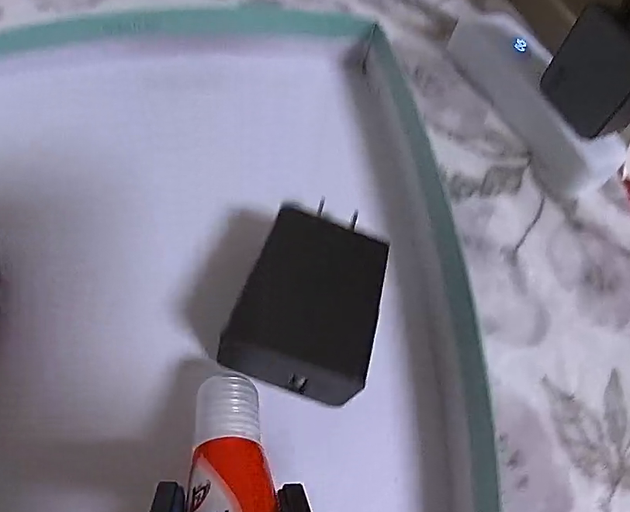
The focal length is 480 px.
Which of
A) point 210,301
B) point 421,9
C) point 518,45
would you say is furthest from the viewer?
point 421,9

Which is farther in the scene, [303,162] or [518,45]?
[518,45]

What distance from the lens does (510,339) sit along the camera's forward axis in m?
0.181

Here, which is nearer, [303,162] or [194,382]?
[194,382]

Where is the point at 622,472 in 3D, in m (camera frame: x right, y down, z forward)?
(0.143, 0.082, 0.166)

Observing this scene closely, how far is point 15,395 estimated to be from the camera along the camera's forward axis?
5.11 inches

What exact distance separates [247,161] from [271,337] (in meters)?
0.089

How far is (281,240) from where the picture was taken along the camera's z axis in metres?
0.146

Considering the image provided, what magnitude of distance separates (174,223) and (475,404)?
0.122 metres

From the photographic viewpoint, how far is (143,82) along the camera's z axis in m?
0.205

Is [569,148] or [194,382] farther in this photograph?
[569,148]

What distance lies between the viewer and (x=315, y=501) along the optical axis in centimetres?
13.5

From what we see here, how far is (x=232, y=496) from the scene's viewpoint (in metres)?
0.095

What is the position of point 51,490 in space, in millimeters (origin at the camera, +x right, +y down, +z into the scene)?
(-81, 70, 118)

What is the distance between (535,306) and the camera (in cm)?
19.2

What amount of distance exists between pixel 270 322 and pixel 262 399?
0.033m

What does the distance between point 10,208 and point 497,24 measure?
27.4cm

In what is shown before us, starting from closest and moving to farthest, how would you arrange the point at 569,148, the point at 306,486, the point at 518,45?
the point at 306,486
the point at 569,148
the point at 518,45

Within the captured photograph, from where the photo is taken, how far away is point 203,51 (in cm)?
21.7

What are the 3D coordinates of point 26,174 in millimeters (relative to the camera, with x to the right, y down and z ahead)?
(-115, -40, 171)

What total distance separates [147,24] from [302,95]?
80mm

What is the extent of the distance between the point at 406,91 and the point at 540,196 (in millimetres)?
88

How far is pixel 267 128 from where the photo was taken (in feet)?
0.664
